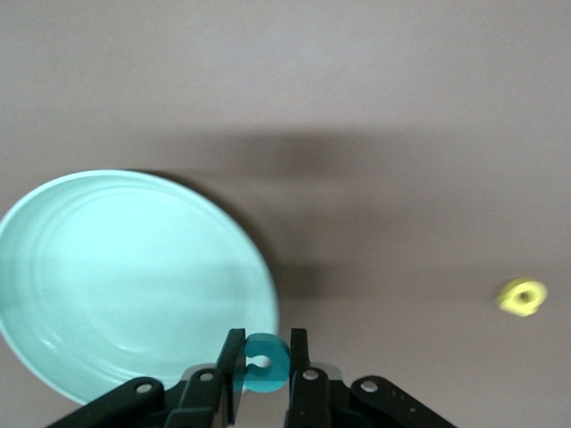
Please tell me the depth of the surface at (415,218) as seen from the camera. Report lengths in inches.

approximately 9.2in

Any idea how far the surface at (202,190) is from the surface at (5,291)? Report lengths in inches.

approximately 6.3in

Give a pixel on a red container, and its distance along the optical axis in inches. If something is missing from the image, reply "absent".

absent

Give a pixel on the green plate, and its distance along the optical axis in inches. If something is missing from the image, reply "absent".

(126,285), 10.1in

